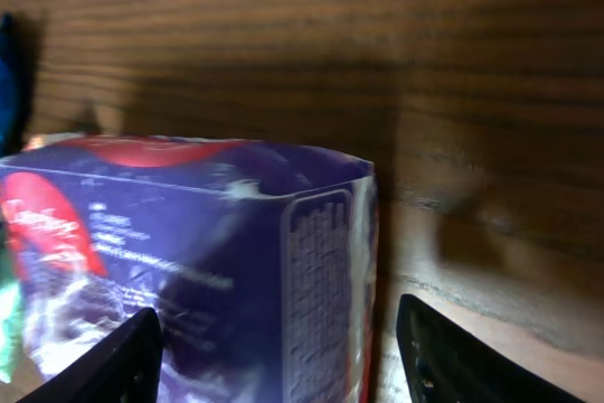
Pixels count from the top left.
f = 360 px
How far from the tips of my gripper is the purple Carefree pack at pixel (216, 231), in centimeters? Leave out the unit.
3.5
